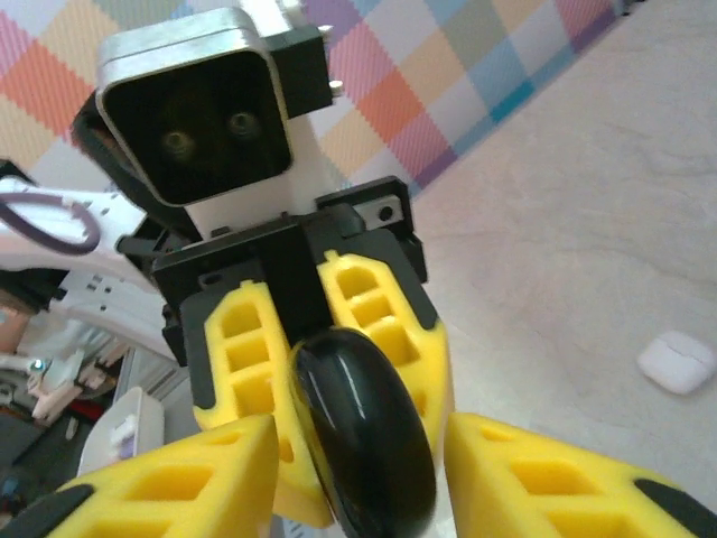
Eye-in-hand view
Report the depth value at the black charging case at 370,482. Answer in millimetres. 78 mm.
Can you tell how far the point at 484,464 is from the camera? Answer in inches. 3 in.
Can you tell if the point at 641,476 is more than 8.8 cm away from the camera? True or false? False.
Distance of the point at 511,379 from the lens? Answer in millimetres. 441 mm.
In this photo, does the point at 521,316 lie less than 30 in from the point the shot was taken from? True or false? True.
